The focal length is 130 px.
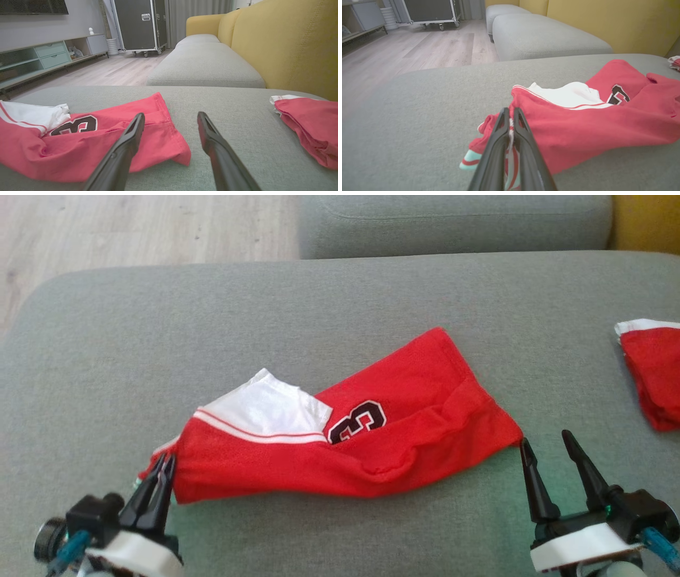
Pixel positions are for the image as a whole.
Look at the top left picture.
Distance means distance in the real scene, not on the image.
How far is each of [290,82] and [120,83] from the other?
1.489 meters

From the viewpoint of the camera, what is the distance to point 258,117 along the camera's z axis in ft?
0.832

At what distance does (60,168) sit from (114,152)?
0.144m

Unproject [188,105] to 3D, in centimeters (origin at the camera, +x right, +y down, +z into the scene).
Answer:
(4.4, -0.1, 30.0)

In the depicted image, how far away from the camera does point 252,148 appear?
0.193 metres

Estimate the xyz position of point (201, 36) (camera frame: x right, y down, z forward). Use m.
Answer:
(0.523, -1.150, 2.126)

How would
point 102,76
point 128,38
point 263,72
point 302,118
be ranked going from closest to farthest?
point 302,118
point 263,72
point 102,76
point 128,38

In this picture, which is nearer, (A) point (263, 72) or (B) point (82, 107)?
(B) point (82, 107)

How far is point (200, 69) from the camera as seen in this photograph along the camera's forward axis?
2.003 feet

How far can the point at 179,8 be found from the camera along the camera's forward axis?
3.004m

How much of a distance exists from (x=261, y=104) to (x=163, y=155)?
264 mm

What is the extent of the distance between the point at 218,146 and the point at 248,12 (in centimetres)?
121.6

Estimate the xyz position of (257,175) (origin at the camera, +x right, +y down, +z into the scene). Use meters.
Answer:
(0.112, 0.088, 0.161)

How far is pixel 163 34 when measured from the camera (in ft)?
9.585

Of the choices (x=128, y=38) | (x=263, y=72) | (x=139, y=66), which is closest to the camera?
(x=263, y=72)

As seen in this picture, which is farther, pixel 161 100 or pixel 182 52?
pixel 182 52

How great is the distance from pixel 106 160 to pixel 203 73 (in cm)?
57.7

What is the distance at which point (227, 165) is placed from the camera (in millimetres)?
62

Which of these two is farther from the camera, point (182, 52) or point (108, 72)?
point (108, 72)

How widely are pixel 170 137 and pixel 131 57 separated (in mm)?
2855

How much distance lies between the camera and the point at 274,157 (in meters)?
0.179

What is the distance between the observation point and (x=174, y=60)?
749mm

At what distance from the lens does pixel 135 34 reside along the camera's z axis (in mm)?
2444
